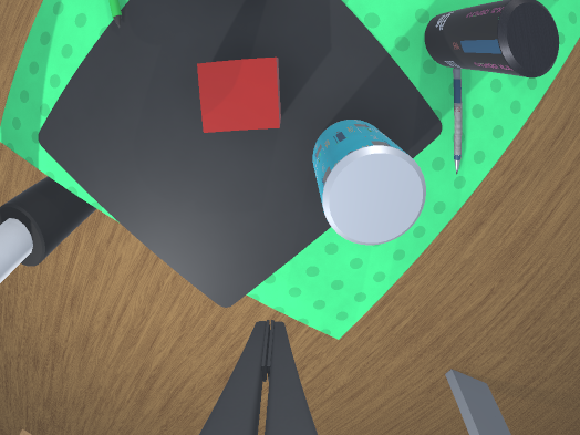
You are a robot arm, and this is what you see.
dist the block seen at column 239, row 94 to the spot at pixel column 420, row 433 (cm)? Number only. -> 218.6
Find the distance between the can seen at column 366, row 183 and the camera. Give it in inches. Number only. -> 8.8
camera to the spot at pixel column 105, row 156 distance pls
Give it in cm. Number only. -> 32.6
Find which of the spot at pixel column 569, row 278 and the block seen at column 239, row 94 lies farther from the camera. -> spot at pixel column 569, row 278
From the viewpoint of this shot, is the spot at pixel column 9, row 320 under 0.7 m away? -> No
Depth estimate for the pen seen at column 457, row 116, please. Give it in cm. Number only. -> 30.4
